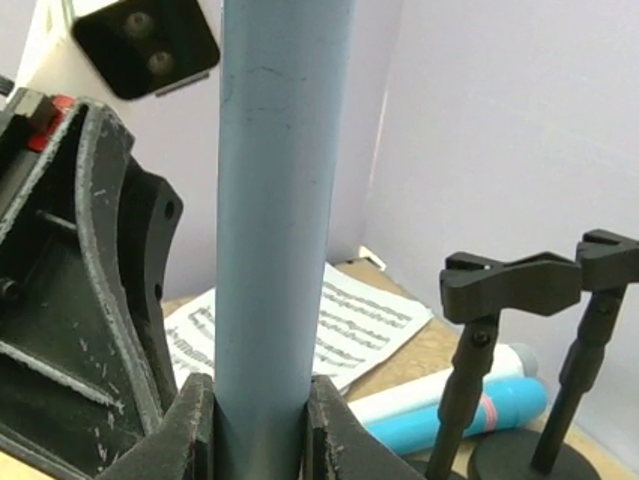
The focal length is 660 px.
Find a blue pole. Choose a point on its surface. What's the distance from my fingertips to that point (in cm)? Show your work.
Where the fingertips would meet: pixel (262, 386), depth ≈ 15.0 cm
Blue pole: pixel (286, 0), depth ≈ 8.4 cm
Forward = object depth - fingertip depth = 8.4 - 15.0 = -6.6 cm
Right of the fingertips ≈ 0.4 cm
Down from the fingertips ≈ -5.6 cm
Straight-line distance = √(forward² + right² + down²) = √((-6.6)² + 0.4² + (-5.6)²) = 8.7 cm
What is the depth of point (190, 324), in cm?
69.1
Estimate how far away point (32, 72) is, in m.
0.205
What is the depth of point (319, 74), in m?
0.091
